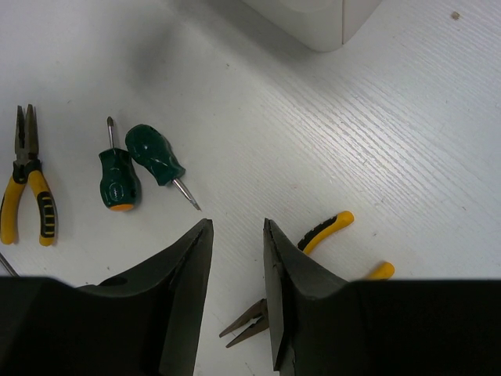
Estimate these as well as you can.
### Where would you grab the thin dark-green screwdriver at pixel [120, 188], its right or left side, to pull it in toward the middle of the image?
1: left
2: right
2

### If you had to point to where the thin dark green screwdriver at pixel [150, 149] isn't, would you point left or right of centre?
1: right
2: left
1

